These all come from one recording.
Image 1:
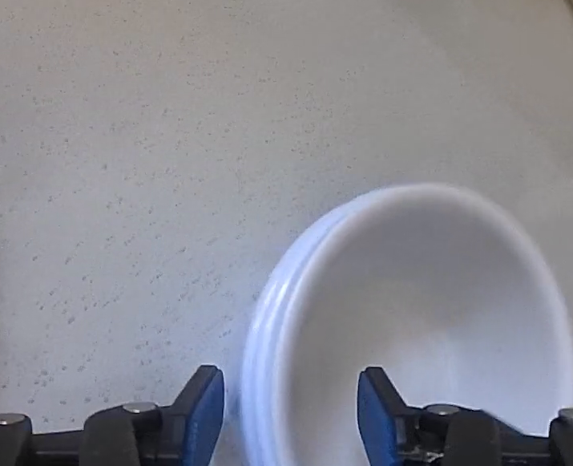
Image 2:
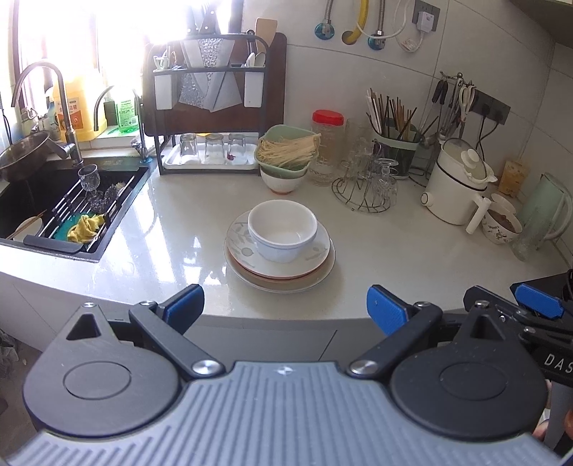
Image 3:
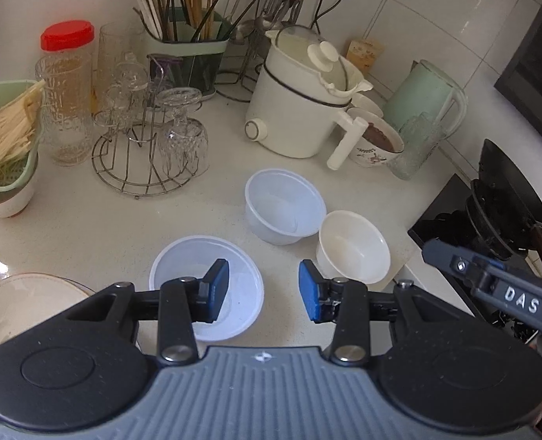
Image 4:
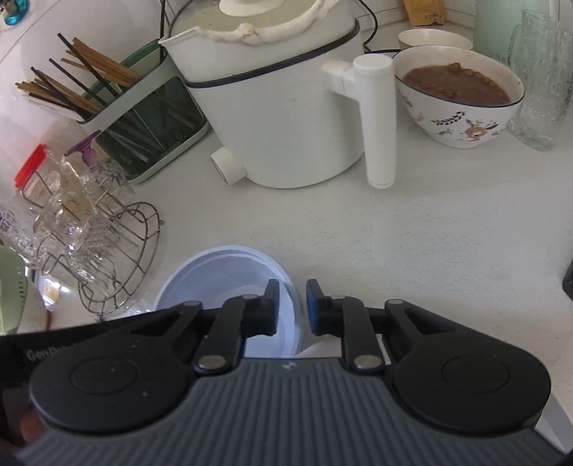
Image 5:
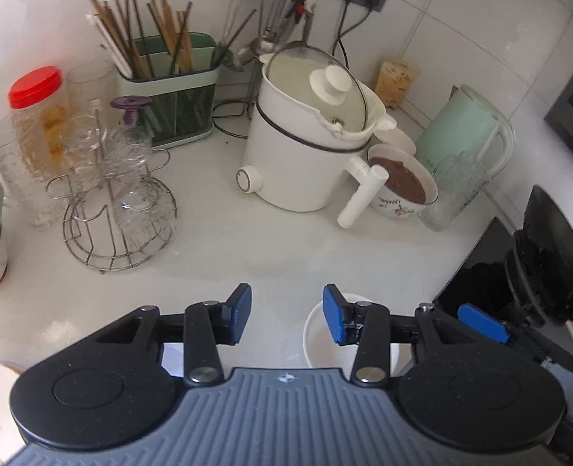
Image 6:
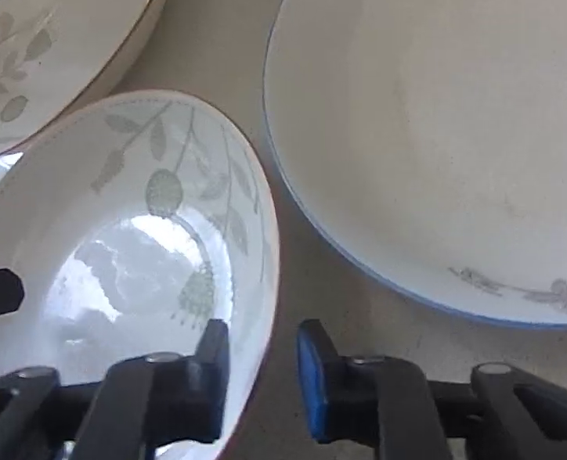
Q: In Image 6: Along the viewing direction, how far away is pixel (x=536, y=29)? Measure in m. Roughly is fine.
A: 0.19 m.
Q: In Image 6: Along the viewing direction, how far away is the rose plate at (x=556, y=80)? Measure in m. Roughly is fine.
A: 0.18 m.
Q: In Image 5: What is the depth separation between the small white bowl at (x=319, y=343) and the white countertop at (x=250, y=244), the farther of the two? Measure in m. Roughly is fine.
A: 0.06 m.
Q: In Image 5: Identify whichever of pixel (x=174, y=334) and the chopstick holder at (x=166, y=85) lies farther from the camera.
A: The chopstick holder at (x=166, y=85).
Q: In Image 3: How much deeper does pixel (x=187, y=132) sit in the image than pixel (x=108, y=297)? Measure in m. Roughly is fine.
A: 0.26 m.
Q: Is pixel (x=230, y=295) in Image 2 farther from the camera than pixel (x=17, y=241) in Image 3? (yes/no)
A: Yes.
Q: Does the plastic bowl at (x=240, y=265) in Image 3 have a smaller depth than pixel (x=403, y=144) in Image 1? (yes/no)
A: No.
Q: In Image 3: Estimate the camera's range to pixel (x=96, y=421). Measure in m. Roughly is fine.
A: 0.04 m.
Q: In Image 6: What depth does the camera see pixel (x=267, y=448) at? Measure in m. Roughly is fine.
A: 0.19 m.
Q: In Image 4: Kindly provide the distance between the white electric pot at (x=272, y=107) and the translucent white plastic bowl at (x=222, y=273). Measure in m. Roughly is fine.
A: 0.13 m.
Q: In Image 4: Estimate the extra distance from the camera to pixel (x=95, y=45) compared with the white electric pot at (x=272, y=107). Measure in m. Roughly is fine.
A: 0.08 m.
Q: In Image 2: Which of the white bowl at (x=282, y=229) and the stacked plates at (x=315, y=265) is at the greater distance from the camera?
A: The white bowl.
